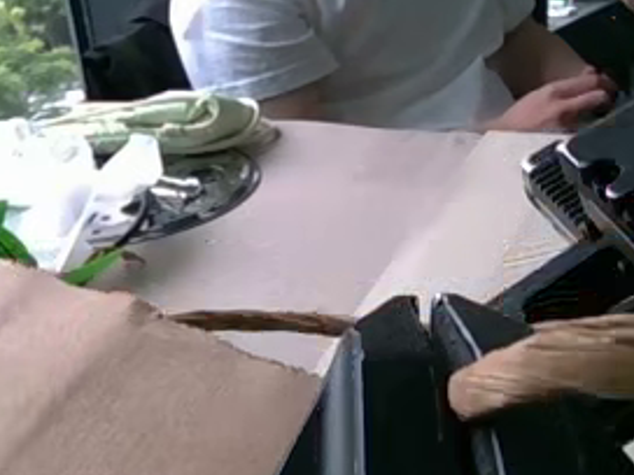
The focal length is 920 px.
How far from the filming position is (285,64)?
2.949ft

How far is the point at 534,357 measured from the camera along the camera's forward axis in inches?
2.80

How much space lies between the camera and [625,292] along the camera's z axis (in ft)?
0.485

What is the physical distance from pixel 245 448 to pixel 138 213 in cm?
50.2

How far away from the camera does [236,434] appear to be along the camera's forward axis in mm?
119

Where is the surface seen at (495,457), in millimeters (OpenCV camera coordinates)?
(13, 16, 66)

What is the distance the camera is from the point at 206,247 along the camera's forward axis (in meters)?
0.587

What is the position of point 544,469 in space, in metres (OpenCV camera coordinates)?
(0.016, 0.017, 0.065)

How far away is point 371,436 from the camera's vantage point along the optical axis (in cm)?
6.8

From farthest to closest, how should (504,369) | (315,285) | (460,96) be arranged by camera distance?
(460,96), (315,285), (504,369)

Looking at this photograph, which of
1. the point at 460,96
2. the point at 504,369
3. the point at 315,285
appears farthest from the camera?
the point at 460,96

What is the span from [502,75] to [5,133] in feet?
1.702

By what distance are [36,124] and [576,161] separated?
636 mm

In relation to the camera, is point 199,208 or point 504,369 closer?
point 504,369

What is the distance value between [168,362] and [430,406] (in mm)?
70

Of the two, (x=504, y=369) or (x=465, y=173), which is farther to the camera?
(x=465, y=173)

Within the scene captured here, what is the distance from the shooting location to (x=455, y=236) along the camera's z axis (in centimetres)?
57.1

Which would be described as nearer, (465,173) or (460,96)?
(465,173)

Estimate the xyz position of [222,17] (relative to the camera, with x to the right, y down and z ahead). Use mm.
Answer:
(-87, -206, 891)

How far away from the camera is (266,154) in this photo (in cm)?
73.3

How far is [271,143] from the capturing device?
760mm

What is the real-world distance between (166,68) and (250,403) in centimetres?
84.4

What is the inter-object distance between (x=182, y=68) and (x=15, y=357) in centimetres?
80.9
